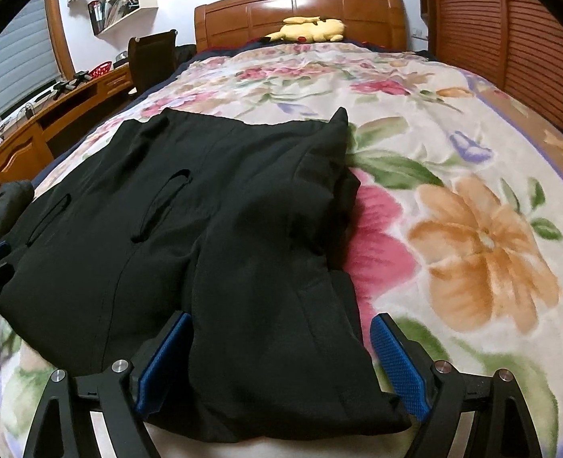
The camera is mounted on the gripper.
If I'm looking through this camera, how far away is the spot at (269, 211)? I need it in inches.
5.2 in
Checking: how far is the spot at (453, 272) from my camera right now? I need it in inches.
5.1 in
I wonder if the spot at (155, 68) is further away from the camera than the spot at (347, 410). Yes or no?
yes
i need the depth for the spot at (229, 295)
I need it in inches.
4.2 in
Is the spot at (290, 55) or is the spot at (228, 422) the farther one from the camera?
the spot at (290, 55)
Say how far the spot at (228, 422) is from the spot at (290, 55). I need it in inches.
54.4 in
